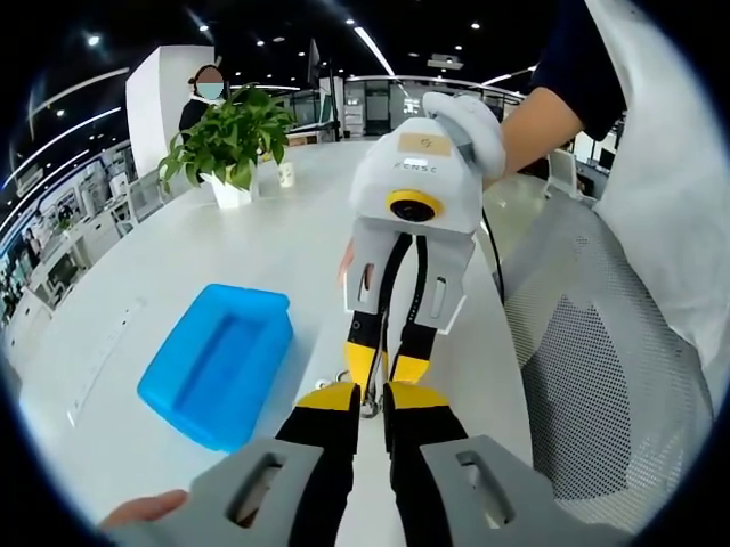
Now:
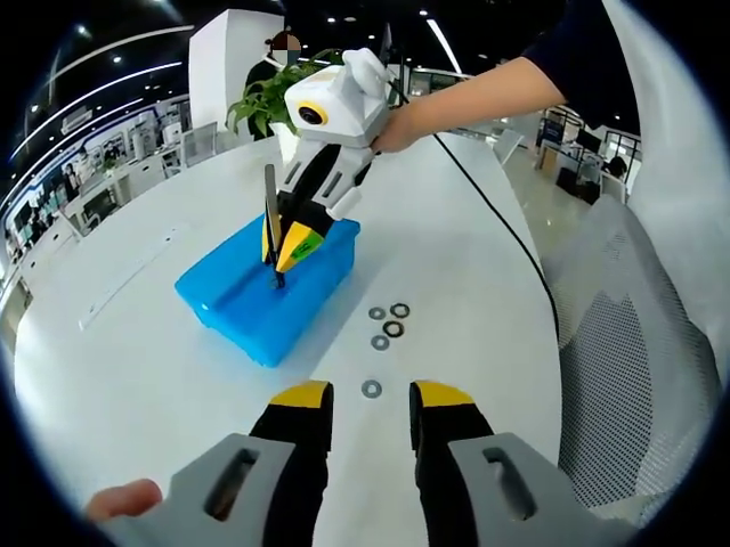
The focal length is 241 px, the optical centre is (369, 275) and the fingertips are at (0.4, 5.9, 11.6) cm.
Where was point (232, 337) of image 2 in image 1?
[193, 436]
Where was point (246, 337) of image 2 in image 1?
[208, 431]
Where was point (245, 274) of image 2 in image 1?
[198, 359]
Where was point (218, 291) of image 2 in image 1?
[176, 386]
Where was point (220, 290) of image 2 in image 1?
[178, 384]
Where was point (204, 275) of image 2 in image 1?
[162, 371]
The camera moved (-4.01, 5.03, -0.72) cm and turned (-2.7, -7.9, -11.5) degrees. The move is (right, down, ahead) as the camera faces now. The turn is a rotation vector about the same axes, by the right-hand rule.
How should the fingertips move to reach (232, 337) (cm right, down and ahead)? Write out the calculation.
Same point in image 1: (193, 436)
Lens distortion: too large to triangulate
Depth by eye ~ 16.2 cm
Right of the camera ~ -10.7 cm
Down from the camera ~ 4.9 cm
Offset = (right, down, depth) - fingertips = (-10.7, 4.9, 16.2) - (0.4, 5.9, 11.6) = (-11.1, -1.0, 4.6) cm
Between the fingers? no
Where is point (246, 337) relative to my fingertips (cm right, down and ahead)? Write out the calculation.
Same point in image 1: (208, 431)
Lens distortion: too large to triangulate
Depth by eye ~ 14.2 cm
Right of the camera ~ -8.1 cm
Down from the camera ~ 4.2 cm
Offset = (right, down, depth) - fingertips = (-8.1, 4.2, 14.2) - (0.4, 5.9, 11.6) = (-8.5, -1.7, 2.6) cm
Between the fingers? no
